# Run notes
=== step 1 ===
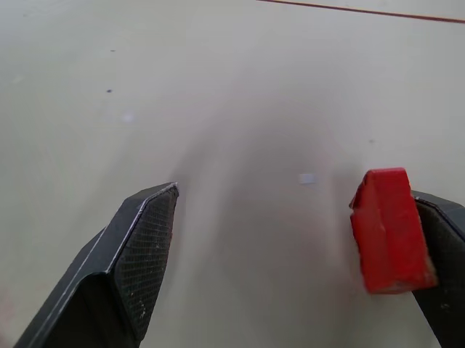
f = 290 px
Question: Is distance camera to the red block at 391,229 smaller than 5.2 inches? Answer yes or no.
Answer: yes

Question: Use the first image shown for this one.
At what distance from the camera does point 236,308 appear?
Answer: around 3.6 inches

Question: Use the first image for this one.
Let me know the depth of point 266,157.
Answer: around 4.6 inches

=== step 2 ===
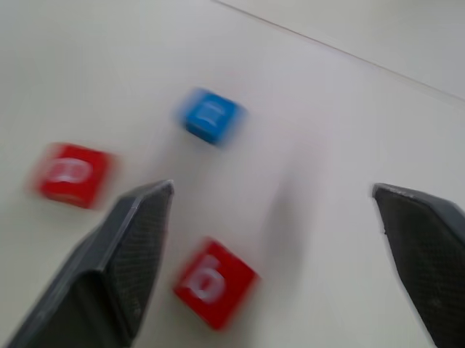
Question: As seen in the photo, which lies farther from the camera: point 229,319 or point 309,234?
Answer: point 309,234

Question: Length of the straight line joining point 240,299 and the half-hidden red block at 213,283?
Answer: around 0.6 inches

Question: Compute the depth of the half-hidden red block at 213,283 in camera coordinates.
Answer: around 5.1 inches

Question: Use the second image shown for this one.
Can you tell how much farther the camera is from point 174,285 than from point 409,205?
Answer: around 2.1 inches

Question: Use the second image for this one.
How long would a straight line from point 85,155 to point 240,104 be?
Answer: around 4.1 inches

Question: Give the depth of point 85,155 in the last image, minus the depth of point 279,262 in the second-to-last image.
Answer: 2.1 inches

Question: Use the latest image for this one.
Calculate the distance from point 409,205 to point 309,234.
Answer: around 3.2 inches

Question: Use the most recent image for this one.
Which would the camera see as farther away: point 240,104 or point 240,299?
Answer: point 240,104

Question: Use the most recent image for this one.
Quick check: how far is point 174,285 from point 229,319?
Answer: around 1.2 inches

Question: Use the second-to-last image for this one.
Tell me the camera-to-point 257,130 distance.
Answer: around 4.9 inches

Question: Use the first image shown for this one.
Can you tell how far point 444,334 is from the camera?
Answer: around 2.7 inches

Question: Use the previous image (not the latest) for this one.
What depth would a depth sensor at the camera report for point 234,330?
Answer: around 3.4 inches

